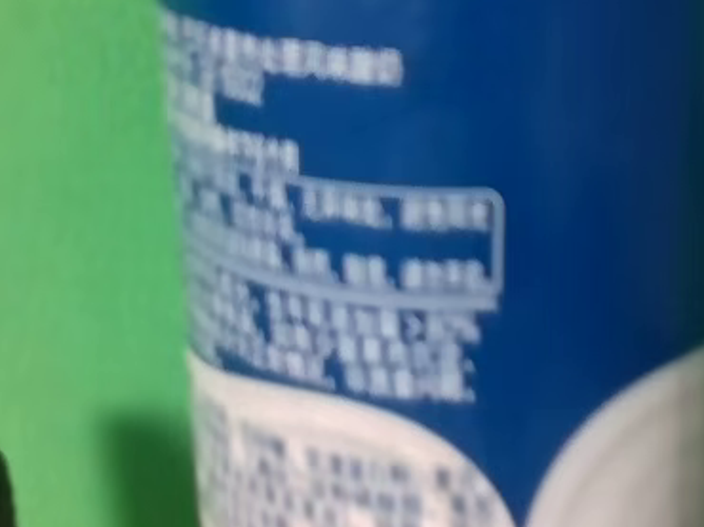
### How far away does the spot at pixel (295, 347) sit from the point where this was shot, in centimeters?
About 8.7 centimeters.

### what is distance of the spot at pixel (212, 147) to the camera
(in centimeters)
Around 8.6 centimeters.

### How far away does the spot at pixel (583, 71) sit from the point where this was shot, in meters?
I'd estimate 0.076 meters.

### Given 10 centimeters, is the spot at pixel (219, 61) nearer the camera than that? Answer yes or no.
yes

